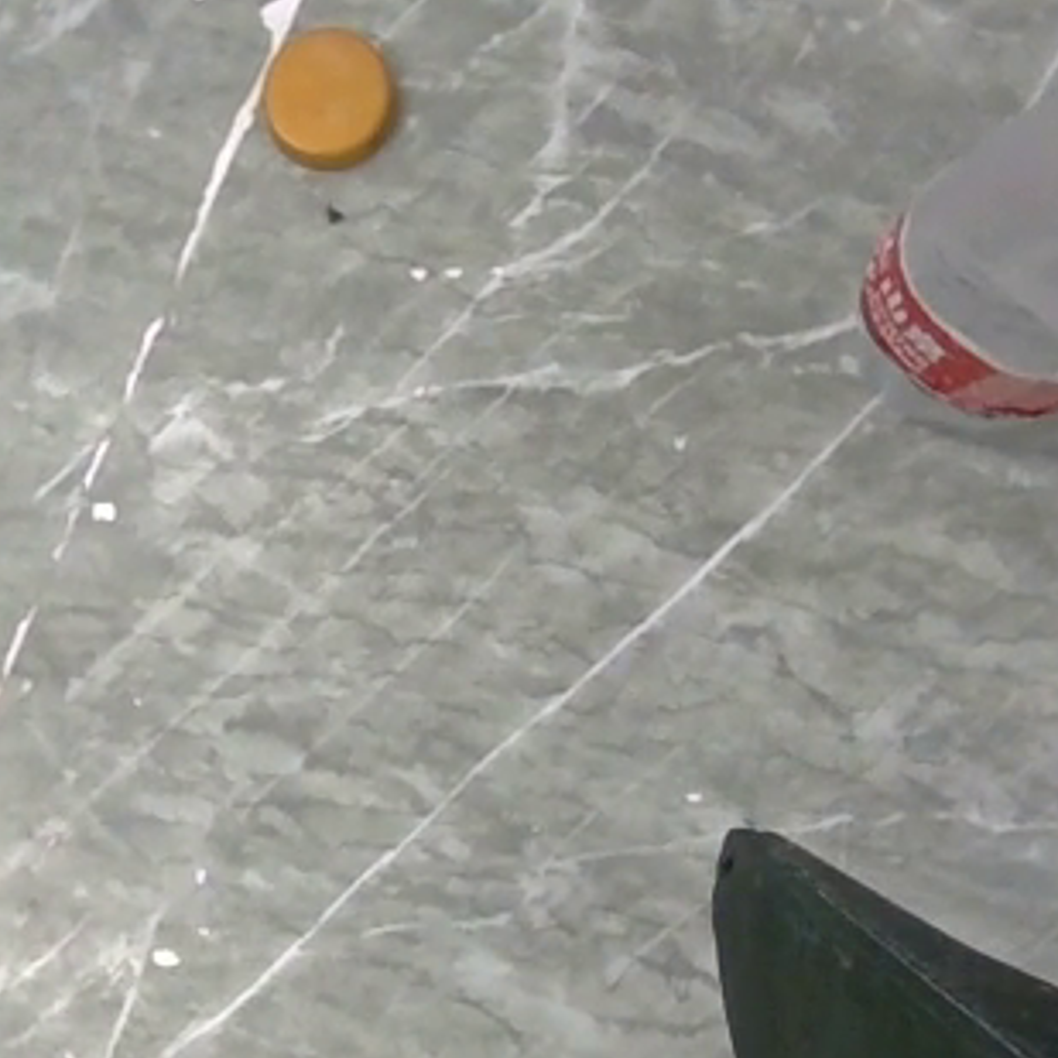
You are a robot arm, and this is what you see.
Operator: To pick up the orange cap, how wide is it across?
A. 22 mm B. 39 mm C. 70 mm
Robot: B.
